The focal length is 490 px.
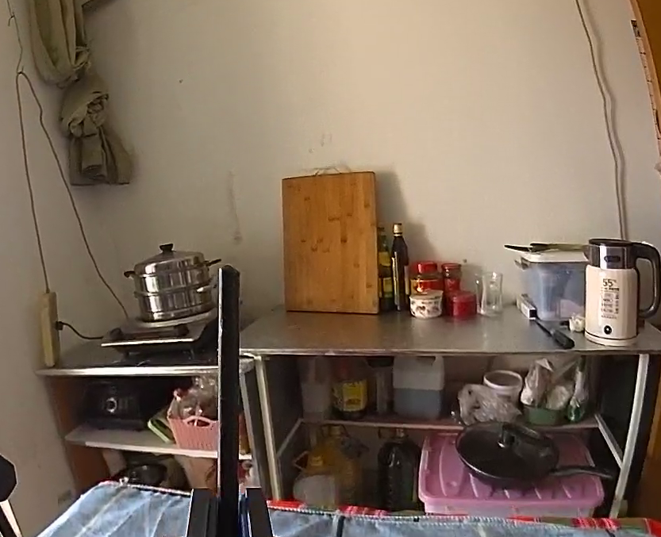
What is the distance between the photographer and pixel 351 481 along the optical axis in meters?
1.50

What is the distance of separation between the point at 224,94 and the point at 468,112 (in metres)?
0.80

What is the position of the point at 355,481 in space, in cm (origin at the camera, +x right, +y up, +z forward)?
(10.3, -69.8, 151.9)

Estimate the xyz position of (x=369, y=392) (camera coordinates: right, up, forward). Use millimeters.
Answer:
(127, -381, 1501)

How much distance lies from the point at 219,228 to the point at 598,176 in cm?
128.7

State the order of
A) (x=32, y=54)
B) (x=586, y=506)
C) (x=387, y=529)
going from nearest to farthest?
(x=387, y=529) < (x=586, y=506) < (x=32, y=54)

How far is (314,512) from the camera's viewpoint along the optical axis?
20.92 inches

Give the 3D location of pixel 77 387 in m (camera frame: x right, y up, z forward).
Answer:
(-0.830, -0.373, 1.420)

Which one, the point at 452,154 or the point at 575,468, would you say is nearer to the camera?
the point at 575,468

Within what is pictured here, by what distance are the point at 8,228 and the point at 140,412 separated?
2.369 feet

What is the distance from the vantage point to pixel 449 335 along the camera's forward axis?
1.23 meters

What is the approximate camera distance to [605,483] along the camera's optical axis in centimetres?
111.6

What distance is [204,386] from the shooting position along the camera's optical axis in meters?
1.31

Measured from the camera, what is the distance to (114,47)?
1.62 m

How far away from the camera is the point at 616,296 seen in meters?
1.00

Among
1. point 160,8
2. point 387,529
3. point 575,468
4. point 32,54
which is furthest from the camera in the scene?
point 160,8

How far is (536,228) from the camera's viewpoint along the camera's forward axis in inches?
57.01

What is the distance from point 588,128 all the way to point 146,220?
5.107ft

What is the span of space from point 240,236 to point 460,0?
44.29 inches

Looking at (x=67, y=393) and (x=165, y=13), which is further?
(x=165, y=13)

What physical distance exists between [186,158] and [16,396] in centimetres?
98.3

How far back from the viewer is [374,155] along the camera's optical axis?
1530mm

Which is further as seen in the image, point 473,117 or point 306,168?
point 306,168
